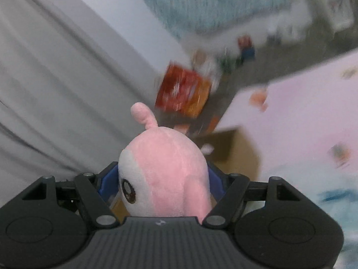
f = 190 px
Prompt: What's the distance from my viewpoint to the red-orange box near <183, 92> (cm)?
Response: Its depth is about 148 cm.

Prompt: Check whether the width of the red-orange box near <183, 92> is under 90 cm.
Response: Yes

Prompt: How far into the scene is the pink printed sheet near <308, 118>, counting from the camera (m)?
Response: Its depth is about 0.34 m.

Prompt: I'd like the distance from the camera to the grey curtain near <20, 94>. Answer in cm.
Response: 102 cm, roughly.

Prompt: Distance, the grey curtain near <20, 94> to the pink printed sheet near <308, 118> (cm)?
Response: ~151 cm

